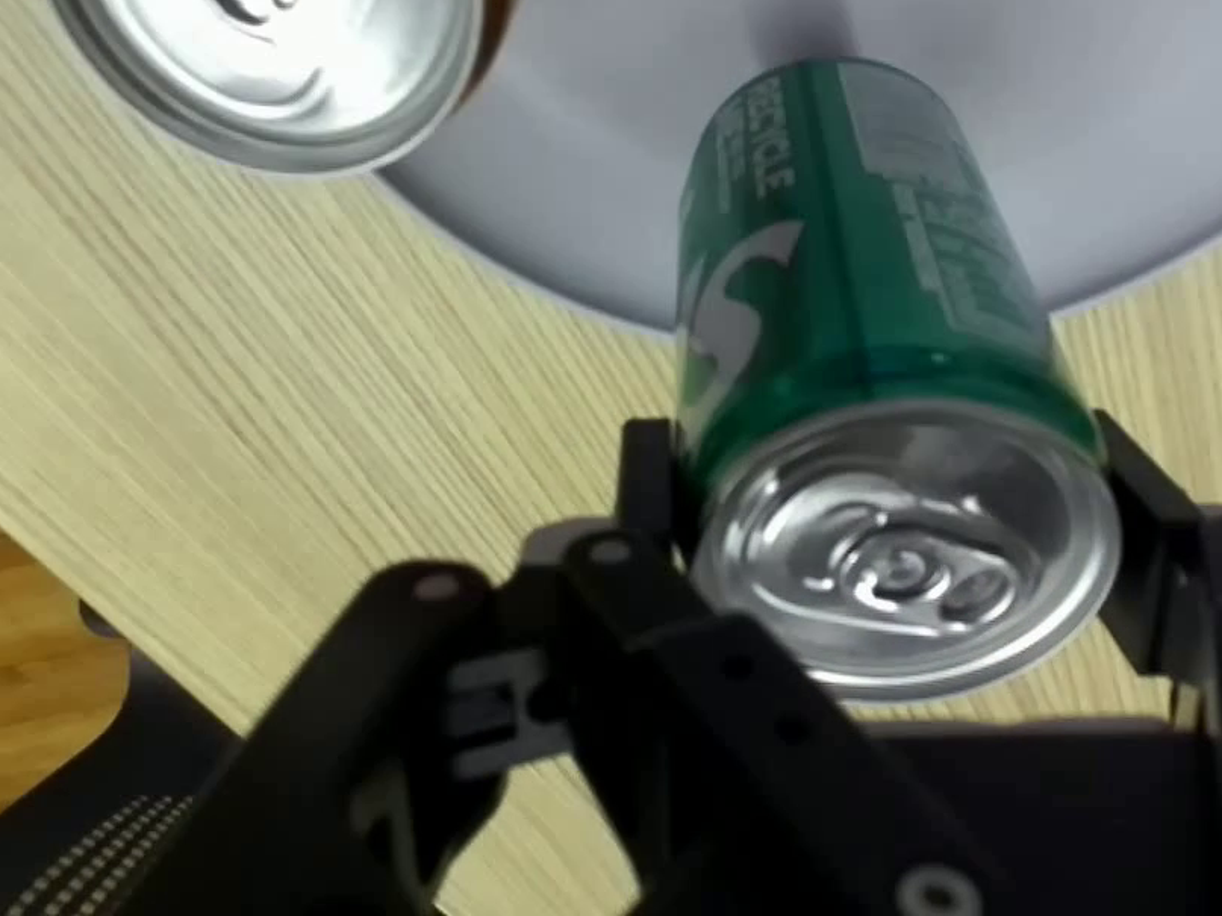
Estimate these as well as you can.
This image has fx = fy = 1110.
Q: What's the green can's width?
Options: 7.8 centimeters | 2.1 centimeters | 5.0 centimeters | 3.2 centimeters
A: 5.0 centimeters
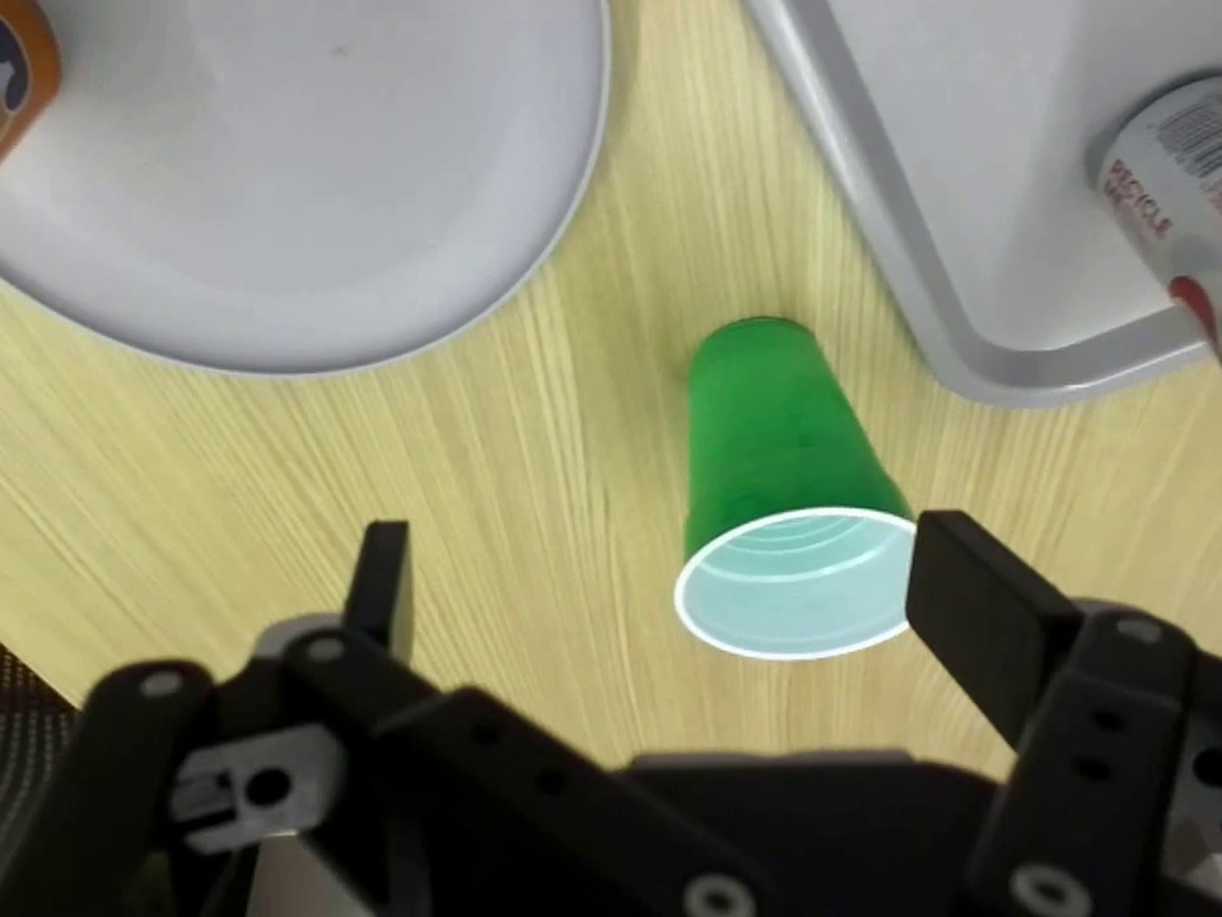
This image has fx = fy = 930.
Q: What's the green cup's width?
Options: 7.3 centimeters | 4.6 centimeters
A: 7.3 centimeters
